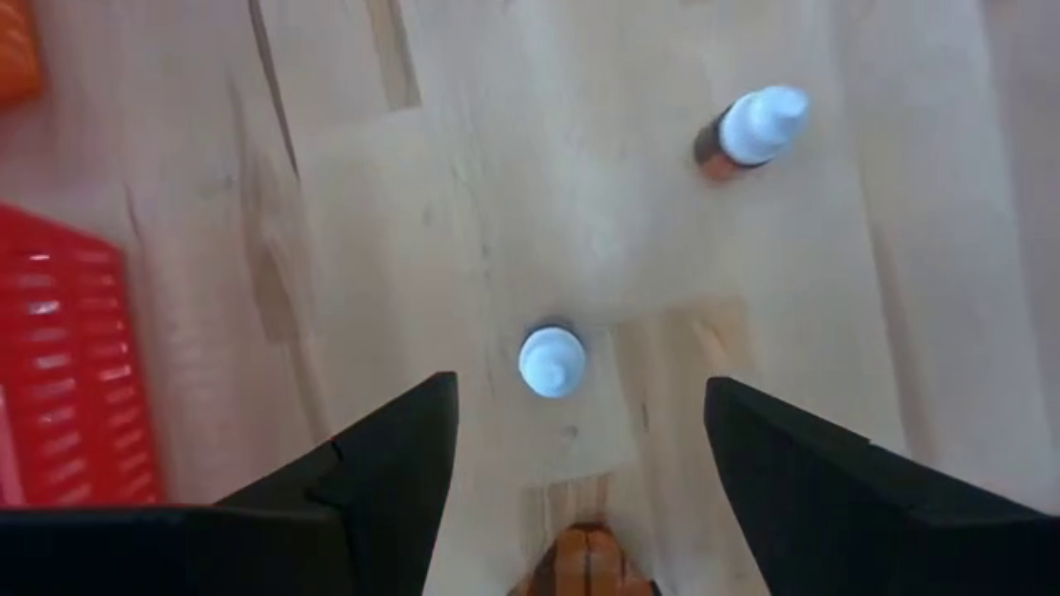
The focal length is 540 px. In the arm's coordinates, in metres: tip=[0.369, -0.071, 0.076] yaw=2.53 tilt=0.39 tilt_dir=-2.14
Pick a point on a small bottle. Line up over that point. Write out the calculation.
Small bottle: pixel (749, 134)
Where the gripper would land: (577, 383)
Offset right in the picture ≈ 0.044 m
Offset up in the picture ≈ 0.063 m
Picture right, in the arm's axes = (cos(yaw), sin(yaw)) = (cos(2.53), sin(2.53)) = (-0.819, 0.574)
Picture up, in the arm's axes = (-sin(yaw), cos(yaw)) = (-0.574, -0.819)
Move = offset right × picture right + offset up × picture up = 0.044 × (-0.819, 0.574) + 0.063 × (-0.574, -0.819) = (-0.072, -0.026) m
New position = tip + move = (0.369, -0.071) + (-0.072, -0.026) = (0.297, -0.097) m
Length of the move = √((-0.072)² + (-0.026)²) = 0.077 m
Lined up already (within 0.02 m)? 0.077 ≥ 0.02, so no
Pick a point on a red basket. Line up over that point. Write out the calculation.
Red basket: pixel (78, 461)
Where the gripper would land: (577, 383)
Offset right in the picture ≈ -0.131 m
Offset up in the picture ≈ -0.021 m
Picture right, in the arm's axes = (cos(yaw), sin(yaw)) = (cos(2.53), sin(2.53)) = (-0.819, 0.574)
Picture up, in the arm's axes = (-sin(yaw), cos(yaw)) = (-0.574, -0.819)
Move = offset right × picture right + offset up × picture up = -0.131 × (-0.819, 0.574) + (-0.021) × (-0.574, -0.819) = (0.119, -0.058) m
New position = tip + move = (0.369, -0.071) + (0.119, -0.058) = (0.488, -0.129) m
Length of the move = √(0.119² + (-0.058)²) = 0.132 m
Lined up already (within 0.02 m)? 0.132 ≥ 0.02, so no
